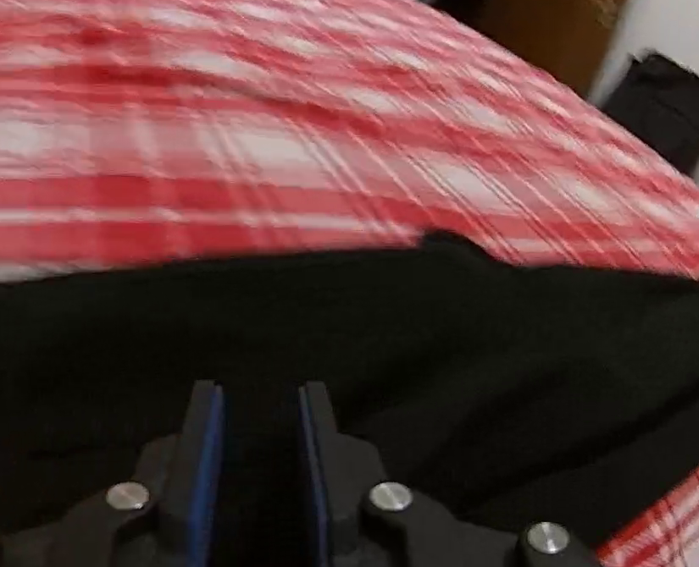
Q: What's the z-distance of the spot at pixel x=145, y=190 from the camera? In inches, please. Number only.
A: 9
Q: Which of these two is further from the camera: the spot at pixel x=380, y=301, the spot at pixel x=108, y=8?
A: spot at pixel x=108, y=8
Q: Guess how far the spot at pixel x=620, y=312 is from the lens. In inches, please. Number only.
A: 11
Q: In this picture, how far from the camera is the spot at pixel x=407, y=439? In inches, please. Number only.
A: 6
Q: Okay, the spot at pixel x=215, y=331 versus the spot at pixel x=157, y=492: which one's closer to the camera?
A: spot at pixel x=157, y=492
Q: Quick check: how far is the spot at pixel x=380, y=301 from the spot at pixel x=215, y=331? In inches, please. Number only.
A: 3
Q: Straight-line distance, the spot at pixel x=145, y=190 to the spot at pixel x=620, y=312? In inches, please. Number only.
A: 11
